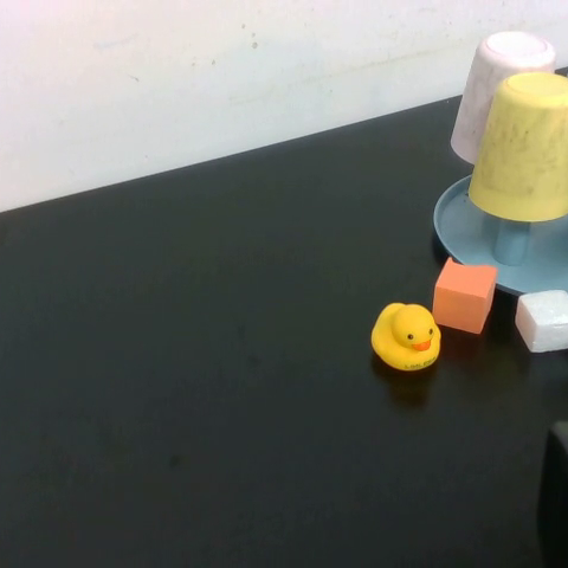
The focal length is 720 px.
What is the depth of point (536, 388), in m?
0.474
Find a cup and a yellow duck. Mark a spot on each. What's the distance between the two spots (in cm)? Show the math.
Cup: pixel (505, 53), depth ≈ 54.8 cm
Yellow duck: pixel (406, 337), depth ≈ 47.7 cm
Difference in the image plane ≈ 22.6 cm
Depth difference = 54.8 − 47.7 = 7.1 cm
Total distance = √(difference in the image plane² + depth difference²) = √(22.6² + 7.1²) = 23.7 cm
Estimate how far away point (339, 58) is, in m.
0.740
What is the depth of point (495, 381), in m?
0.479
